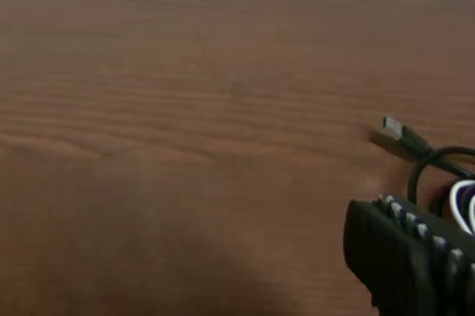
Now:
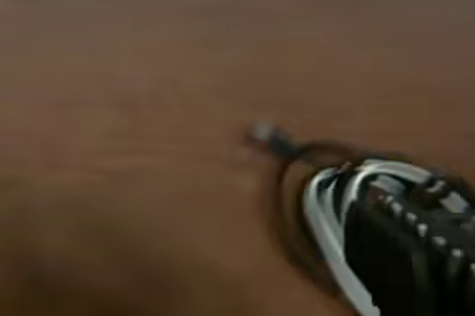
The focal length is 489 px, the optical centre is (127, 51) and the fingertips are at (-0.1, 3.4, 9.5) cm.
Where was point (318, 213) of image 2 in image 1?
[460, 222]
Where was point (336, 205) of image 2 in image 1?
out of view
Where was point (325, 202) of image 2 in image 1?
[469, 213]
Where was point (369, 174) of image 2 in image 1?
out of view
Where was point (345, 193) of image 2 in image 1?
out of view
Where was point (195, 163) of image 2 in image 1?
[311, 154]
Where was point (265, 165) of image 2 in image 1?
[394, 165]
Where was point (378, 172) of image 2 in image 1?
out of view
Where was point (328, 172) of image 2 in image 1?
[471, 182]
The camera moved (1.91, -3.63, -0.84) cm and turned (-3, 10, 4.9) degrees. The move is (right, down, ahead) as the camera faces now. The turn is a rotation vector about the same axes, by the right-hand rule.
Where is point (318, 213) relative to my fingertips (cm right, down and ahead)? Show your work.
In image 1: (460, 222)
Lens distortion: small
Without the rotation = (460, 222) rotated by (3, -10, -4.9) degrees = (354, 157)
Disparity in y = 157 - 213 = -56 px
Pixels from centre = 157 - 51 = 106 px
Depth = (focal length * move down - pixels from centre * move ahead) / disparity = (489 * (-3.63) - 106 * (-0.84)) / (-56) = (-1775.07 - (-89.04)) / (-56) = -1686.03 / (-56) = 30.1 cm
Right of the camera = (x - centre x) * depth / focal length = (318 - 127) * 30.1 / 489 = 11.8 cm
Down from the camera = (y - centre y) * depth / focal length = (213 - 51) * 30.1 / 489 = 10.0 cm
From the fingertips = (right, down, depth) - fingertips = (11.8, 10.0, 30.1) - (-0.1, 3.4, 9.5) = (11.9, 6.6, 20.6) cm
Between the fingers? no
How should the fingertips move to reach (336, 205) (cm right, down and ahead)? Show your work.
In image 1: out of view, so can't triangulate
Estimated depth: about 29.1 cm
Right of the camera = (x - centre x) * depth / focal length = (336 - 127) * 29.1 / 489 = 12.4 cm
Down from the camera = (y - centre y) * depth / focal length = (205 - 51) * 29.1 / 489 = 9.2 cm
From the fingertips = (right, down, depth) - fingertips = (12.4, 9.2, 29.1) - (-0.1, 3.4, 9.5) = (12.5, 5.8, 19.6) cm
Between the fingers? no
